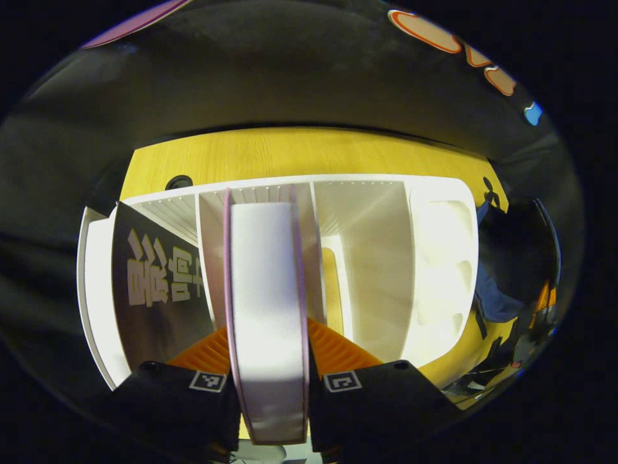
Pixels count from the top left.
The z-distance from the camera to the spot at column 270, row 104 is 26.6 cm.
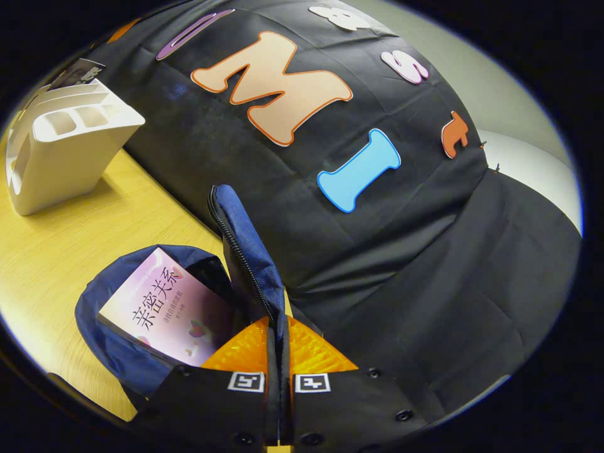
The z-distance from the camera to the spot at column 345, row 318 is 80.8 cm.
